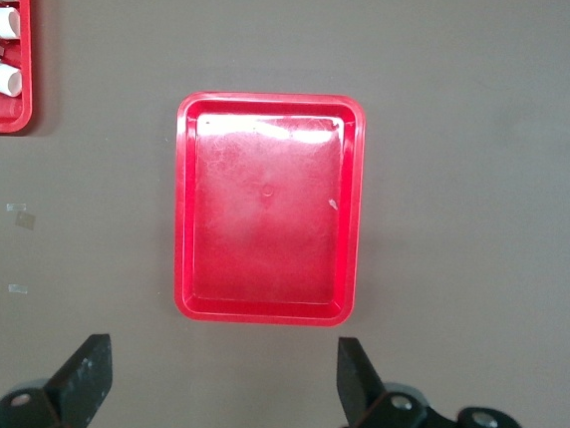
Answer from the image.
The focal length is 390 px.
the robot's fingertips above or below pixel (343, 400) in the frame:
Above
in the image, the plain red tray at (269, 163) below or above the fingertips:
Above
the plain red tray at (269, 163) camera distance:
57.6 cm
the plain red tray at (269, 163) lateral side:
Right
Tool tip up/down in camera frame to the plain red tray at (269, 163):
Up
